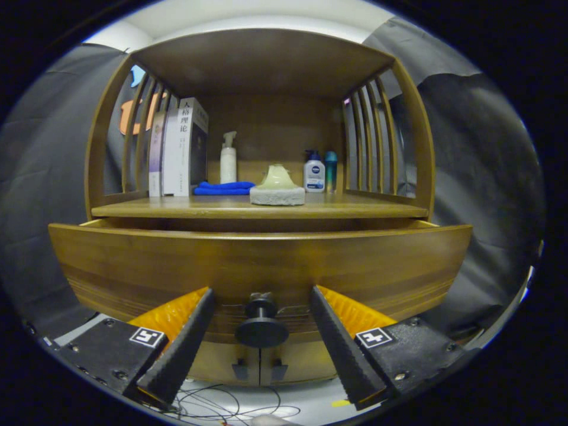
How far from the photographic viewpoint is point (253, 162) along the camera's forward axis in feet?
1.734

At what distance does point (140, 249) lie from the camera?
11.9cm

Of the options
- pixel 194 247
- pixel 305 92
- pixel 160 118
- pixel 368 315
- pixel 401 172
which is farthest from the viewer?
pixel 401 172

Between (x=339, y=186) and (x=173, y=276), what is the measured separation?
53.5 centimetres

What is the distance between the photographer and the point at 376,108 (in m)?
0.337

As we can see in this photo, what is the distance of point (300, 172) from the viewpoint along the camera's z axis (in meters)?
0.551

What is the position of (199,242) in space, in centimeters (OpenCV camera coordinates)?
(-6.0, 2.4, 12.5)

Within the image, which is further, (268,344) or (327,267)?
(327,267)

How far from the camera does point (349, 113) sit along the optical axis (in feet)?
1.580

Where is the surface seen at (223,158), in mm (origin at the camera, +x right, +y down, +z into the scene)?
(-160, -170, 474)

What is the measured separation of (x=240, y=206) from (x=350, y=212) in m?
0.134

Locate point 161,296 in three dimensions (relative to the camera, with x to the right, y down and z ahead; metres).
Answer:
(-0.109, 0.087, 0.129)

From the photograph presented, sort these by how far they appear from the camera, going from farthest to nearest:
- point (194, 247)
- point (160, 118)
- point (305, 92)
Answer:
point (305, 92), point (160, 118), point (194, 247)

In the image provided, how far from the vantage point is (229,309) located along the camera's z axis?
0.138 metres

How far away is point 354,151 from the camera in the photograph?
1.625 ft

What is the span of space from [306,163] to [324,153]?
0.254ft

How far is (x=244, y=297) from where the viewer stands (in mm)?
138

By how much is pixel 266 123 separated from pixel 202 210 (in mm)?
435

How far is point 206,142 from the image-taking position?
18.94 inches

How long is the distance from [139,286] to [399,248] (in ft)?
0.794

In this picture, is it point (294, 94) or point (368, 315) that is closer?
point (368, 315)

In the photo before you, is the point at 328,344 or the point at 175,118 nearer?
the point at 328,344
